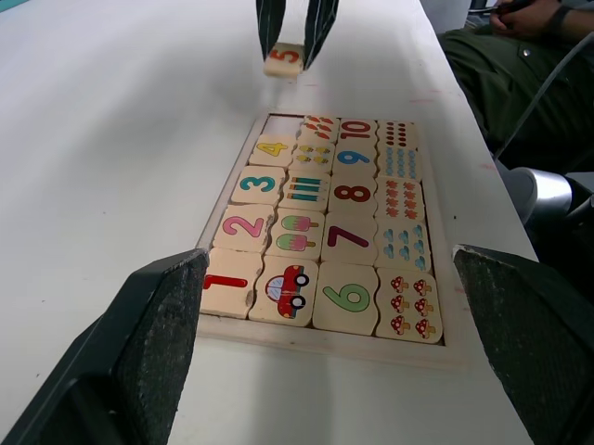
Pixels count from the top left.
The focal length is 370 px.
Input: Please identify which of point x=24, y=370 and point x=484, y=292 is nearest the camera.
1) point x=24, y=370 2) point x=484, y=292
Output: 2
Input: Which is at less depth: point x=170, y=316 or point x=92, y=178?
1) point x=92, y=178 2) point x=170, y=316
Output: 2
Input: What distance separates point x=170, y=316 from point x=251, y=318?
1) 4.2 cm 2) 1.9 cm 3) 0.9 cm 4) 9.2 cm
Output: 4
Input: Camera distance of point x=251, y=318?
1) 10.6 cm 2) 16.2 cm
Output: 2
